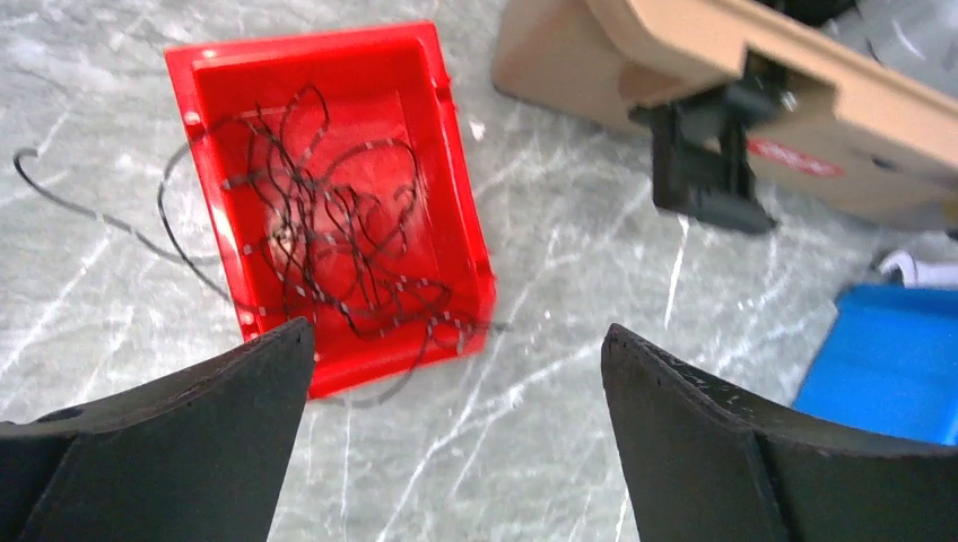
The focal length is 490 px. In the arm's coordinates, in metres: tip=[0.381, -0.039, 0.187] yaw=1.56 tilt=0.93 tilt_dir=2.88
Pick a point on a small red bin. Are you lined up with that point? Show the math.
Small red bin: pixel (374, 68)
Going straight down, the gripper lands at: (384, 300)
Gap right in the image: about -0.014 m
Gap up in the image: about 0.123 m
Image right, in the arm's axes = (cos(yaw), sin(yaw)) = (cos(1.56), sin(1.56)) = (0.011, 1.000)
Image up, in the arm's axes = (-sin(yaw), cos(yaw)) = (-1.000, 0.011)
Move = gap right * image right + gap up * image up = -0.014 * (0.011, 1.000) + 0.123 * (-1.000, 0.011) = (-0.123, -0.013) m
New position = tip + move = (0.381, -0.039) + (-0.123, -0.013) = (0.258, -0.052) m
Length of the move = sqrt((-0.123)^2 + (-0.013)^2) = 0.124 m
Lined up (within 0.02 m)? 0.124 >= 0.02, so no
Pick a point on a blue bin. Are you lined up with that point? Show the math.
Blue bin: pixel (879, 386)
Going straight down, the gripper lands at: (384, 300)
Gap right in the image: about 0.366 m
Gap up in the image: about -0.066 m
Image right, in the arm's axes = (cos(yaw), sin(yaw)) = (cos(1.56), sin(1.56)) = (0.011, 1.000)
Image up, in the arm's axes = (-sin(yaw), cos(yaw)) = (-1.000, 0.011)
Move = gap right * image right + gap up * image up = 0.366 * (0.011, 1.000) + (-0.066) * (-1.000, 0.011) = (0.070, 0.365) m
New position = tip + move = (0.381, -0.039) + (0.070, 0.365) = (0.451, 0.326) m
Length of the move = sqrt(0.070^2 + 0.365^2) = 0.372 m
Lined up (within 0.02 m)? 0.372 >= 0.02, so no
